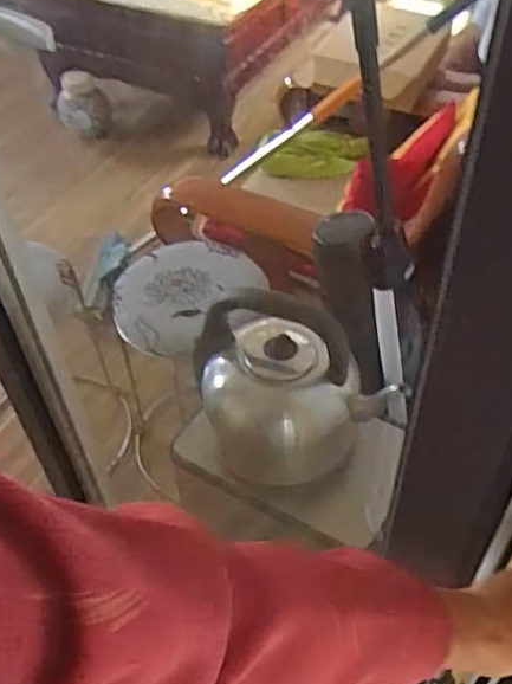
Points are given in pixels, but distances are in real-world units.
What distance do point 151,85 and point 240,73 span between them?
0.949 ft

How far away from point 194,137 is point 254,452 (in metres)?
1.633

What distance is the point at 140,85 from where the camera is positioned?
2373mm

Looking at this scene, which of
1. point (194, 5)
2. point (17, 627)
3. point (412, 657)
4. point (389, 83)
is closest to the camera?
point (17, 627)

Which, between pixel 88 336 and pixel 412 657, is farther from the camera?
pixel 88 336

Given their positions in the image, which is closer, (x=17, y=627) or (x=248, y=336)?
(x=17, y=627)

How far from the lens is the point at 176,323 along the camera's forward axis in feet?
3.958

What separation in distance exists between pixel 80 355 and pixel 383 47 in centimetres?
101.0

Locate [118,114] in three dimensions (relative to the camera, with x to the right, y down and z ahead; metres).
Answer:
(-0.464, -0.773, 2.504)

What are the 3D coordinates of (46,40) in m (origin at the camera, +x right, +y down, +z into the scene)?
(-0.181, -0.261, 0.647)

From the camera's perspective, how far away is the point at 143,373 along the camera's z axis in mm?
1944

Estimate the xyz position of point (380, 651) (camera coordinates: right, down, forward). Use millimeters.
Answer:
(71, 176, 380)

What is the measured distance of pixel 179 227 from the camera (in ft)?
5.365

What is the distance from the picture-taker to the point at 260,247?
5.164 feet

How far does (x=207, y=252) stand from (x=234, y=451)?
0.485m

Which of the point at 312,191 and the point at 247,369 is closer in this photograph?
the point at 247,369

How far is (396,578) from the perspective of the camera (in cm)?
40.9

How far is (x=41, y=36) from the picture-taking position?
0.648 metres

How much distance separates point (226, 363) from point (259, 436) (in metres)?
0.126

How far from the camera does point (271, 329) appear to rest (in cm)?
98.2

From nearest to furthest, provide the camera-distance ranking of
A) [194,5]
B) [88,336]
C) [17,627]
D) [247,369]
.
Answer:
[17,627], [247,369], [88,336], [194,5]

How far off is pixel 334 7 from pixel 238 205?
1.391 metres

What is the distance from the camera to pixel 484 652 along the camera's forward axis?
1.458 ft
